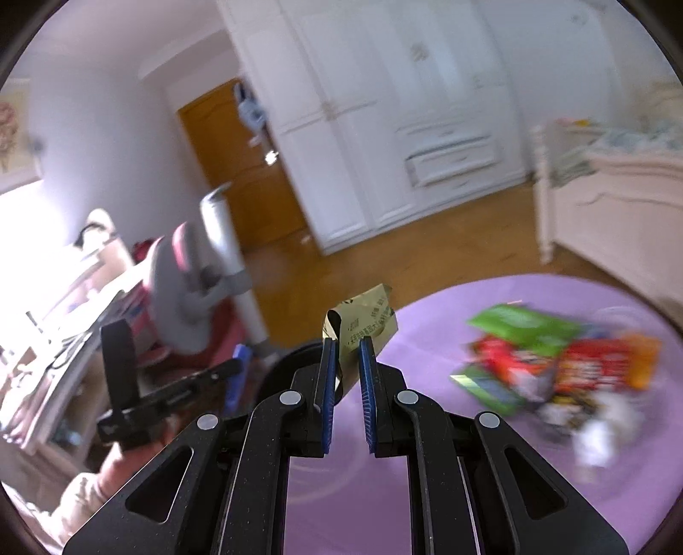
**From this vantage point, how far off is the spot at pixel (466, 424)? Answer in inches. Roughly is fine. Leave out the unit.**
3

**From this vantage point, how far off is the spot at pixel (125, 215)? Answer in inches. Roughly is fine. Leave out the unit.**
51

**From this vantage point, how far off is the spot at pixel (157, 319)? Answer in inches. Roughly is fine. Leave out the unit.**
24

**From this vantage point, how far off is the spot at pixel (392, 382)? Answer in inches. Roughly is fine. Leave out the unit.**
4

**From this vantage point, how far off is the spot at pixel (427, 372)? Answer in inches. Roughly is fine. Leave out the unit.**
12

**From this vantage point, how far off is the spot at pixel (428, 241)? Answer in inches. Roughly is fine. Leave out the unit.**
67

